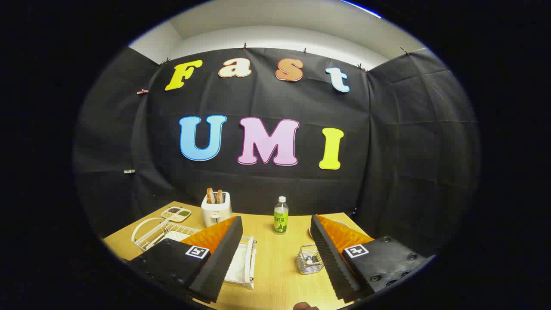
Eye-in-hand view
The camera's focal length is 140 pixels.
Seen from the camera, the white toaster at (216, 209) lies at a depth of 47 cm.
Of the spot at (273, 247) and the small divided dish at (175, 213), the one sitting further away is the small divided dish at (175, 213).
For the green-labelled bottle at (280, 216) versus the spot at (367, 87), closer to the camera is the green-labelled bottle at (280, 216).
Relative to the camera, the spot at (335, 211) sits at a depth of 90 cm.
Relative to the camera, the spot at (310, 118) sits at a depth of 82 cm.
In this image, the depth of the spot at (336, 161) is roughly 87 cm.
